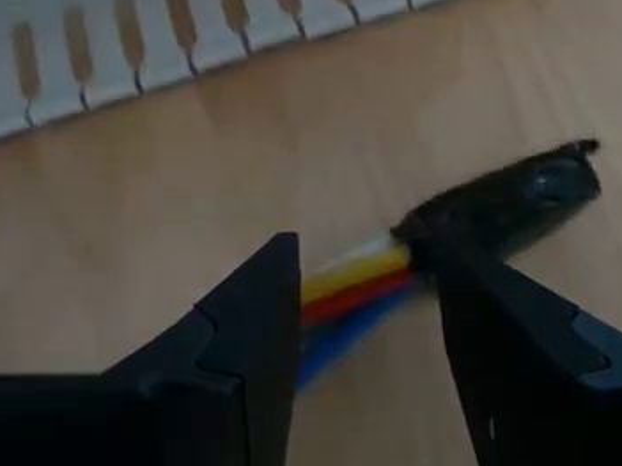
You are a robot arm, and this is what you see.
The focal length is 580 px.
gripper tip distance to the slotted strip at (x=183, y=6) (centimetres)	8
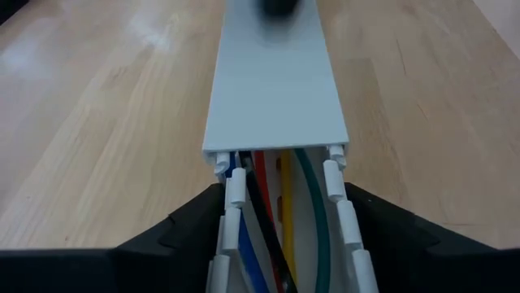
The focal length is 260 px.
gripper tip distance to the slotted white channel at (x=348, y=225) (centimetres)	3
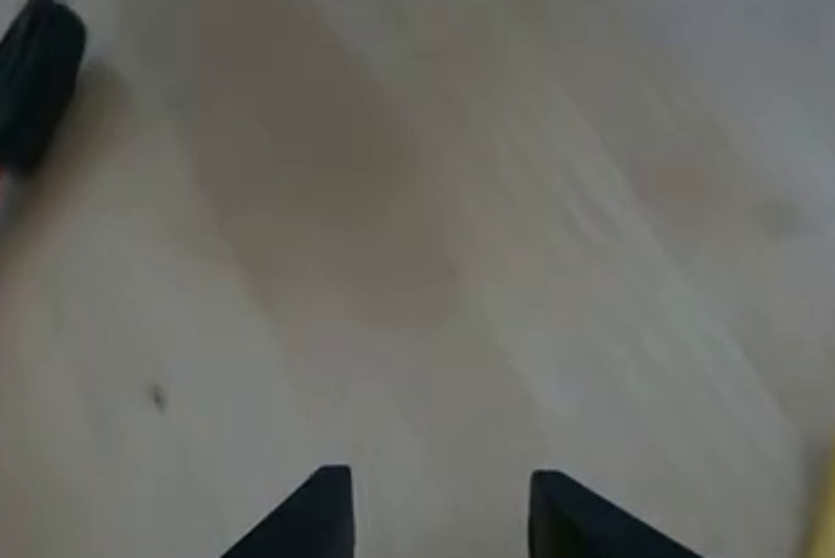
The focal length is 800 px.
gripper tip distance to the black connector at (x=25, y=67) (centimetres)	15
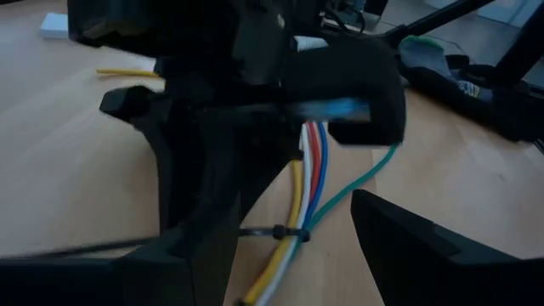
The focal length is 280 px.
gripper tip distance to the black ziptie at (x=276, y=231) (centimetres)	8
